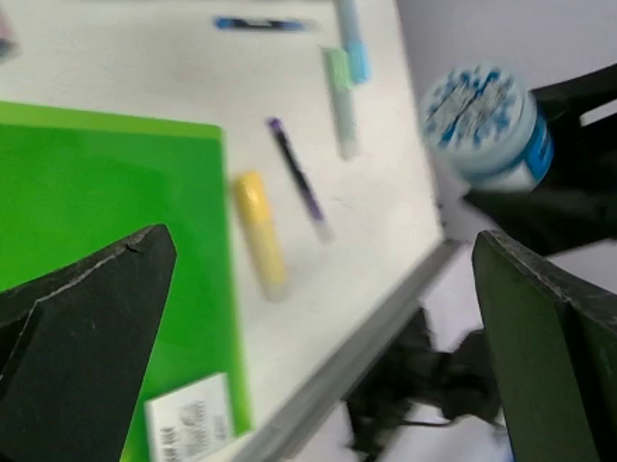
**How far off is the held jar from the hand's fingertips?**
Roughly 6.7 in.

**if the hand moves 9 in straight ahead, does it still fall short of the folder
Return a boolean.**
false

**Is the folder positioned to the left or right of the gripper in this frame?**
The folder? left.

